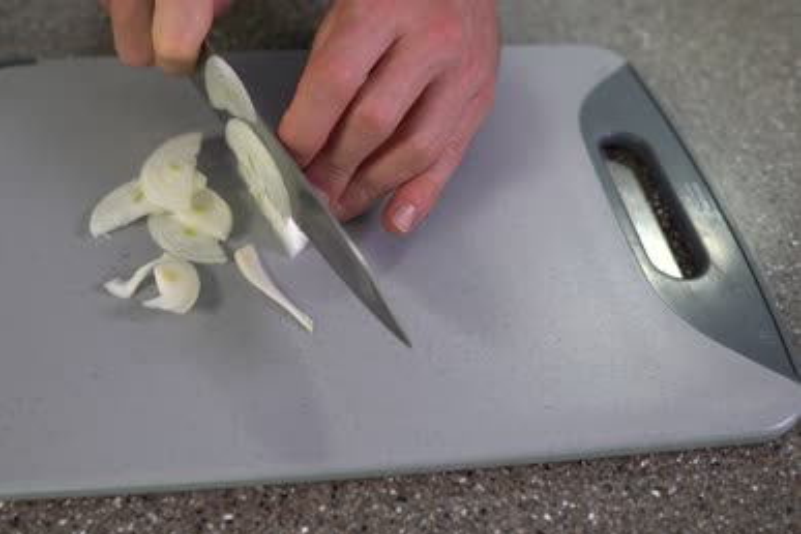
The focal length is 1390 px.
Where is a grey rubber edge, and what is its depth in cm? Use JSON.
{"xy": [704, 214], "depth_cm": 69.0}
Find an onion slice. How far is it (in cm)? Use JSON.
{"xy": [263, 183], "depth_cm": 64.0}
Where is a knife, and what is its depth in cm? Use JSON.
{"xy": [315, 216], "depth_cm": 60.9}
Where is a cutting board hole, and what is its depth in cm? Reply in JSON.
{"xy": [655, 210], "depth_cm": 70.6}
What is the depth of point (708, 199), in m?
0.70
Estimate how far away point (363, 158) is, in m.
0.62
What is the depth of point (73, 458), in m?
0.58
